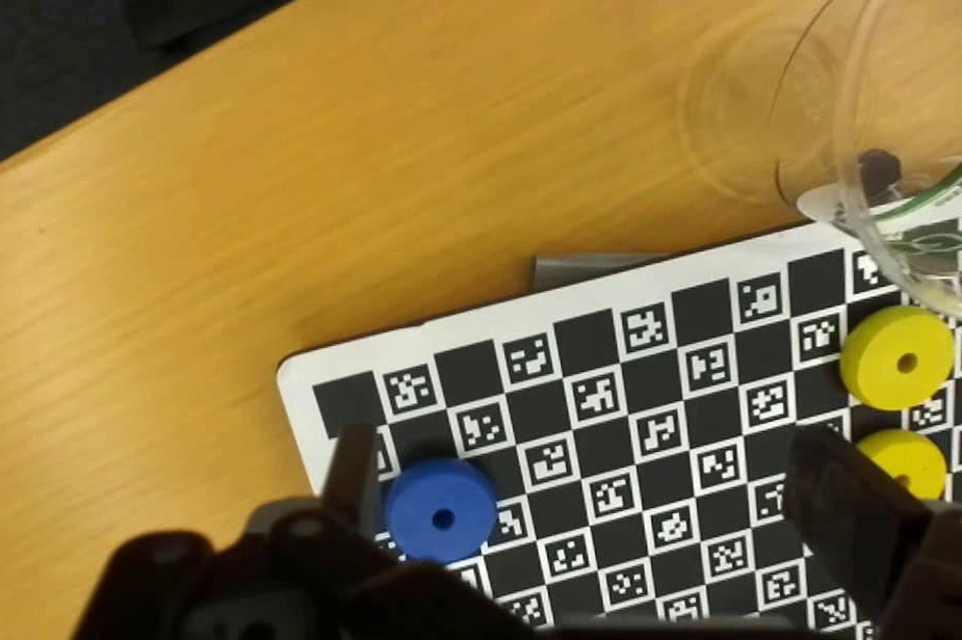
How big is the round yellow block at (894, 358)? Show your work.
True size ≈ 3.7 cm
Edge pixels: (841, 358), (953, 358)
Size in pixels = 953 − 841 = 112 px
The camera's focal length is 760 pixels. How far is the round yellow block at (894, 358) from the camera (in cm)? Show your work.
Depth = focal length × true size ÷ size in pixels = 760 × 3.7 ÷ 112 = 25.1 cm
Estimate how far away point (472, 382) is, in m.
0.25
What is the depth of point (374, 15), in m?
0.23
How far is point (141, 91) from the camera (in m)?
0.23
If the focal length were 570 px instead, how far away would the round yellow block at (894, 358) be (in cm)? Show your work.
Depth = focal length × true size ÷ size in pixels = 570 × 3.7 ÷ 112 = 18.8 cm
